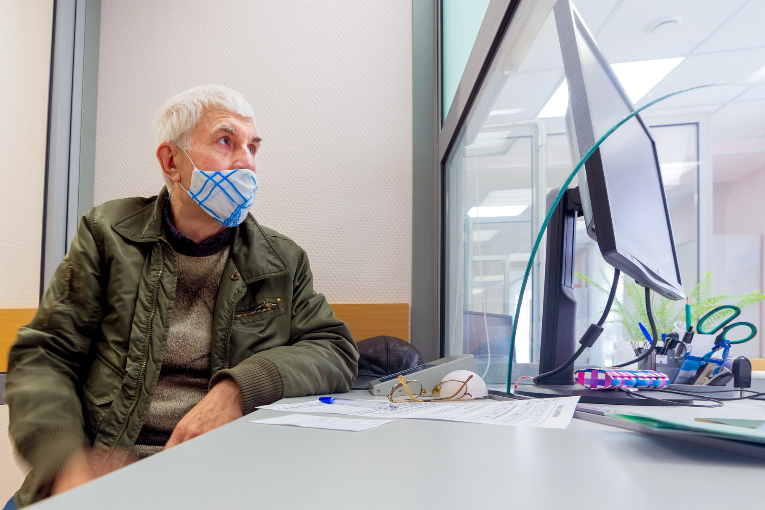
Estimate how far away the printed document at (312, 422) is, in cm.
51.7
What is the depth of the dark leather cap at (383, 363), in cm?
122.4
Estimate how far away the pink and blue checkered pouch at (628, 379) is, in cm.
68.1
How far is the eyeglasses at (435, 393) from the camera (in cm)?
85.4
